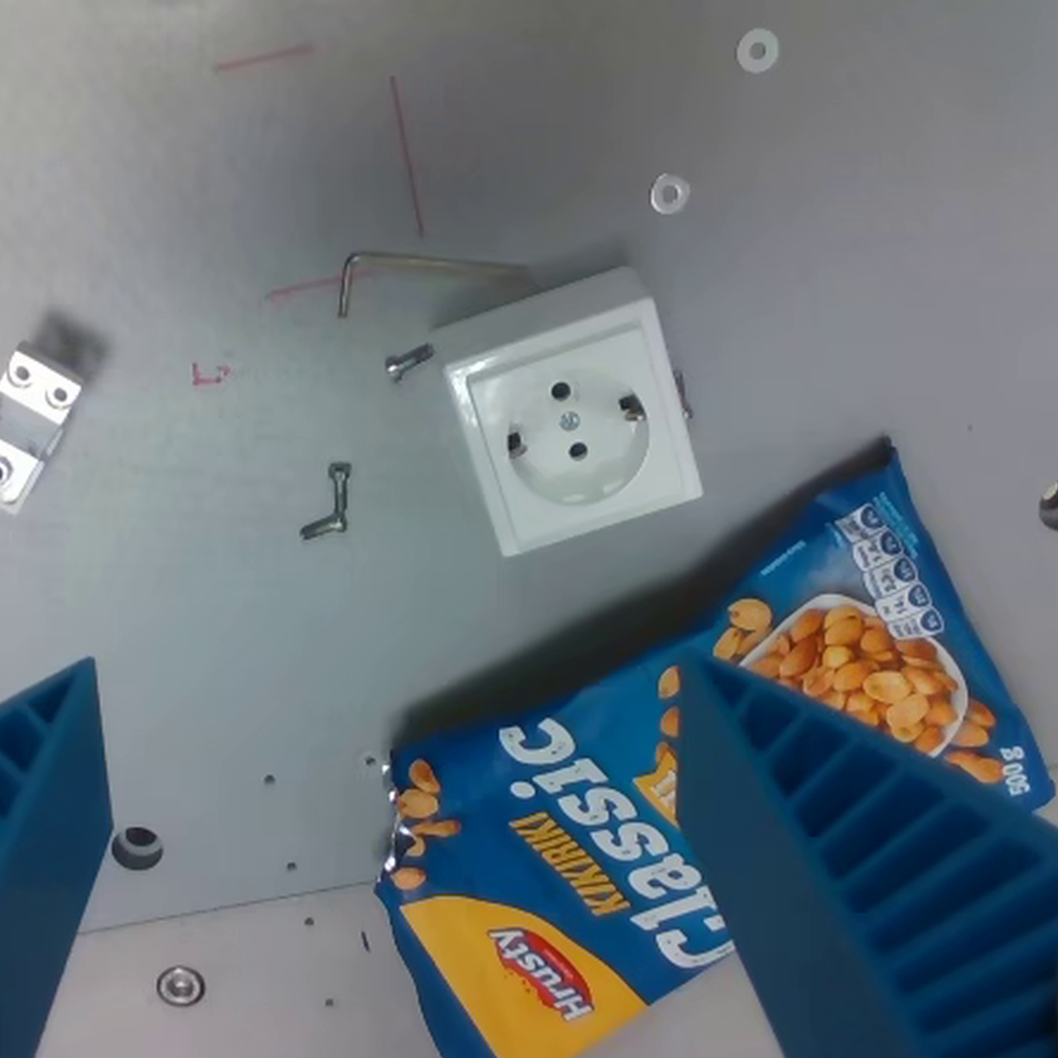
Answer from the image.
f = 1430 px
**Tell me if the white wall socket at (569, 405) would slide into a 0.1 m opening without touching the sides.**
Yep

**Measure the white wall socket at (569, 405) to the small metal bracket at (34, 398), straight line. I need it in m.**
0.199 m

